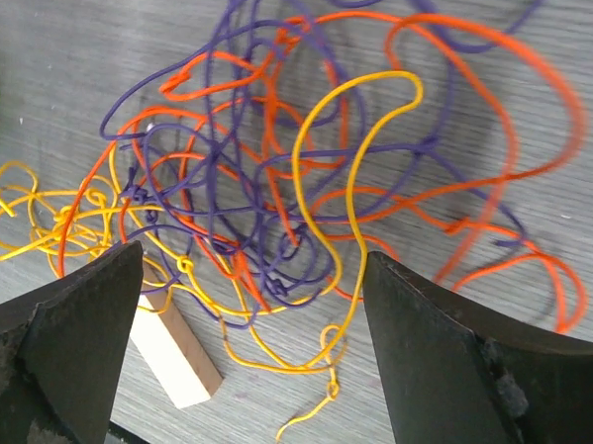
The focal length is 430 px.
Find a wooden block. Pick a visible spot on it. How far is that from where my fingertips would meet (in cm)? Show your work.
Where the fingertips would meet: pixel (250, 256), depth ≈ 14.9 cm
Wooden block: pixel (164, 339), depth ≈ 20.8 cm
Forward = object depth - fingertip depth = 20.8 - 14.9 = 5.9 cm
Right of the fingertips ≈ -4.3 cm
Down from the fingertips ≈ 4.7 cm
Total distance = √(forward² + right² + down²) = √(5.9² + (-4.3)² + 4.7²) = 8.7 cm
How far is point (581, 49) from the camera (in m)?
0.13
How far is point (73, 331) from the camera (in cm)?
9.6
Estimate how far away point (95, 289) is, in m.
0.11
